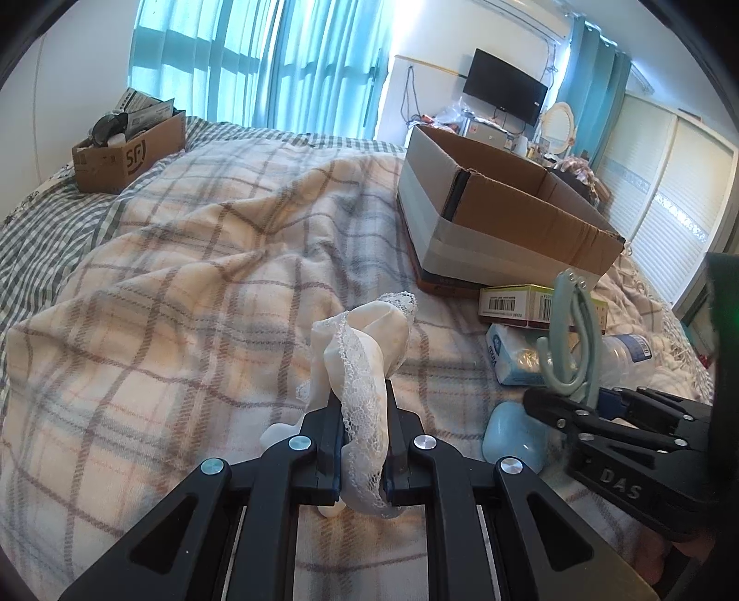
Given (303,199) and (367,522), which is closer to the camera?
(367,522)

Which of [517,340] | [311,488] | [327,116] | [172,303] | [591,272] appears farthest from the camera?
[327,116]

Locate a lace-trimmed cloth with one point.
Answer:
[364,351]

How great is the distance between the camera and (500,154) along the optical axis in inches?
11.65

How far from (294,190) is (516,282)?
23.1 cm

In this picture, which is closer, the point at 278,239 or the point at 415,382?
the point at 415,382

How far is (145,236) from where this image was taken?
0.584ft

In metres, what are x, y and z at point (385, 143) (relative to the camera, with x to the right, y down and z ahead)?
(0.057, -0.370, 0.523)

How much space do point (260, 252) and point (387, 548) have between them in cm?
23.1

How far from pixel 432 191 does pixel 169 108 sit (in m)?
0.499

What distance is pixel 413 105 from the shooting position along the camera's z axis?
5.583 ft

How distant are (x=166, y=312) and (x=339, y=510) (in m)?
0.150

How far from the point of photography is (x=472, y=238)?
7.61 inches

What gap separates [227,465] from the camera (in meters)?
0.064

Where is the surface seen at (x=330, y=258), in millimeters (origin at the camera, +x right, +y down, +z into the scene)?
(-22, -46, 221)

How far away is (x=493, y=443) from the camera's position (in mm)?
148

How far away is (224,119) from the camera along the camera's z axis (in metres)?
1.147

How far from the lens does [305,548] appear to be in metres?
0.097
